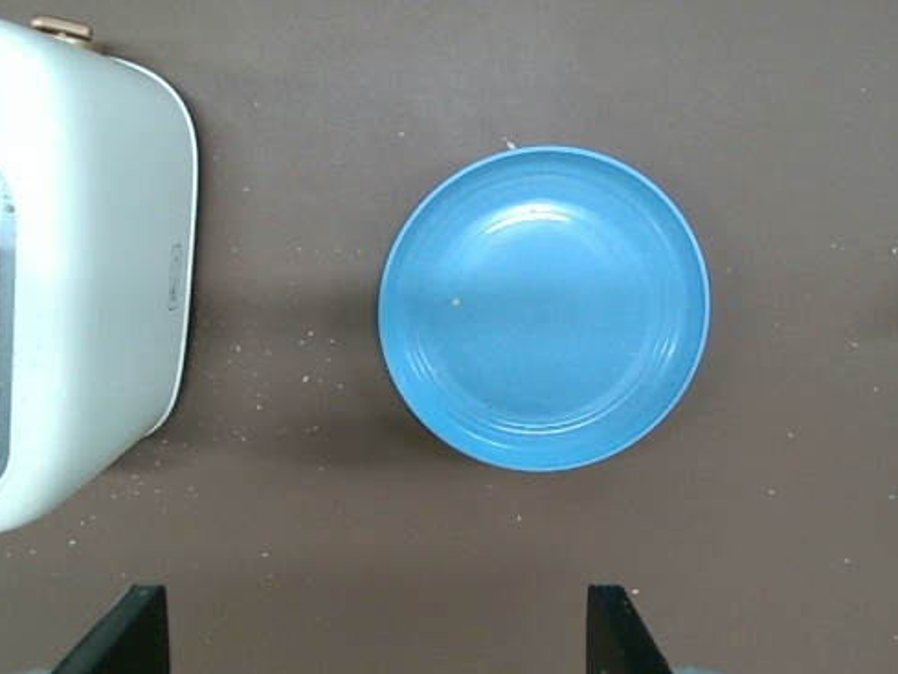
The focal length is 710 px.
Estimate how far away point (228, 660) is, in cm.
50.0
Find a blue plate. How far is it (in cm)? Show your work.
Position in the image: (542, 300)
Edge pixels: (427, 426), (662, 191)
Apparent span = √((662 − 427)² + (426 − 191)²) = 332 px
Physical span ≈ 19.9 cm
Depth = focal length × physical span ÷ apparent span = 710 × 19.9 ÷ 332 = 42.6 cm
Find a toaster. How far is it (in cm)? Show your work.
Position in the image: (33, 157)
Edge pixels: (14, 24), (14, 526)
Apparent span = 526 − 24 = 502 px
Physical span ≈ 20.9 cm
Depth = focal length × physical span ÷ apparent span = 710 × 20.9 ÷ 502 = 29.6 cm
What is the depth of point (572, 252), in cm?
43.7
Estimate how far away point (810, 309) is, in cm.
45.4
